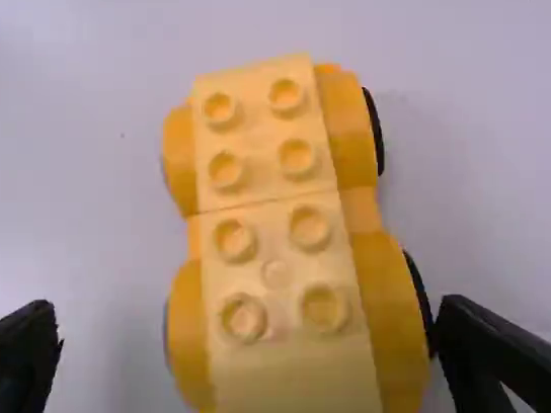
How far to the side of the end effector does the car near (x=273, y=230) lie in inches?
0.2 right
In the gripper's frame of reference, is the car near (x=273, y=230) up or down from the jaws' axis, and how much in inches?
0.9 up
Estimate depth: the car near (x=273, y=230). Report lengths in inches. Leave out the unit.
3.4
